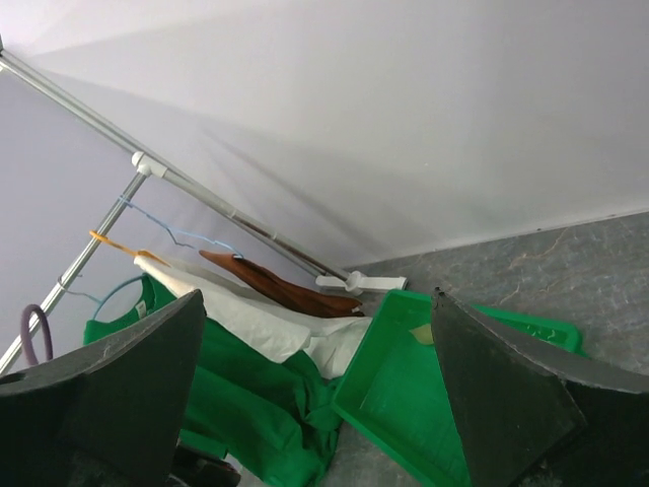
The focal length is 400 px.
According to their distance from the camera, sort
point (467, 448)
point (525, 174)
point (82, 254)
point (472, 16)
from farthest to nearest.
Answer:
1. point (82, 254)
2. point (525, 174)
3. point (472, 16)
4. point (467, 448)

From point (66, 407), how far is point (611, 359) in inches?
21.92

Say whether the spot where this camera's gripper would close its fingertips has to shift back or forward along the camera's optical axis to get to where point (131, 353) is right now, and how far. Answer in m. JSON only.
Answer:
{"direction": "back", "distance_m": 0.058}

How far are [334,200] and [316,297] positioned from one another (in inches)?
8.26

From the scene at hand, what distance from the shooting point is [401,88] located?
21.27 inches

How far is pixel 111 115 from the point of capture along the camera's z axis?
93.2cm

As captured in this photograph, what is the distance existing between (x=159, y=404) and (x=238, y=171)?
851 mm

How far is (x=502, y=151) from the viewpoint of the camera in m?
0.558

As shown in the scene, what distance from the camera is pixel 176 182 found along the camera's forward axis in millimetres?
805

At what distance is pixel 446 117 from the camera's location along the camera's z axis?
1.799 ft

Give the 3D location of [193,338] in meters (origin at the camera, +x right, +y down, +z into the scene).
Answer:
(-0.044, 0.032, 0.133)

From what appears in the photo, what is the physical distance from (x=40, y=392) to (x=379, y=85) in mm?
559

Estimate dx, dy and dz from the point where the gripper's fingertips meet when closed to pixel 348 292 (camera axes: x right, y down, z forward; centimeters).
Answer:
(6.6, 9.9, 83.9)

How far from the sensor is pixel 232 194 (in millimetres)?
1030

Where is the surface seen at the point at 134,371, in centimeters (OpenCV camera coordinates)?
(-4.4, 3.0, 9.3)

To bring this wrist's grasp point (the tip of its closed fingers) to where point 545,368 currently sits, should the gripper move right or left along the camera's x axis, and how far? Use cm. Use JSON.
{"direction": "right", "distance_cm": 4.6}

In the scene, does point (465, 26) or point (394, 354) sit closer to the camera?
point (465, 26)

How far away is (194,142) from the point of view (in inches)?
34.95

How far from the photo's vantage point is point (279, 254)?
114.1 centimetres

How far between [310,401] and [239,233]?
52.8 cm

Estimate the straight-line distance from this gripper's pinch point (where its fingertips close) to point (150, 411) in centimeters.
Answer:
6.8

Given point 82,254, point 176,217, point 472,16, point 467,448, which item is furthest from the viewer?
point 176,217

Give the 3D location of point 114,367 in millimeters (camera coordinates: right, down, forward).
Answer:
(-44, 26, 83)

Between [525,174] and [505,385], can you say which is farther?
[525,174]

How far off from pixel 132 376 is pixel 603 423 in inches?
3.64

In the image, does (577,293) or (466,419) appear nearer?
(466,419)

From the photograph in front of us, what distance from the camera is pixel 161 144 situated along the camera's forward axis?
955 mm
